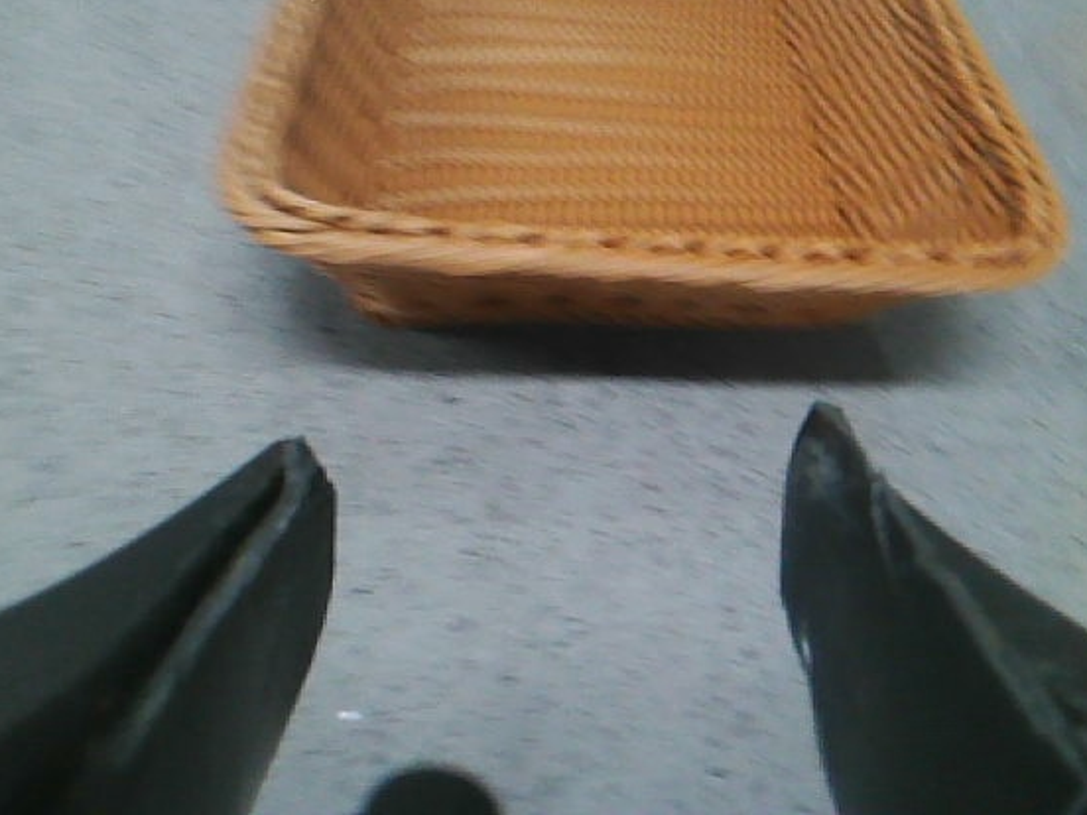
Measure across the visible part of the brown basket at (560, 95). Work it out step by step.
Actual size ≈ 24.0 cm
Edges: (243, 97), (1005, 97)
Size in pixels = 1005 - 243 = 762 px
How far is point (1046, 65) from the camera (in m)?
0.46
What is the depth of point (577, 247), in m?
0.25
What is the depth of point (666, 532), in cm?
27.1
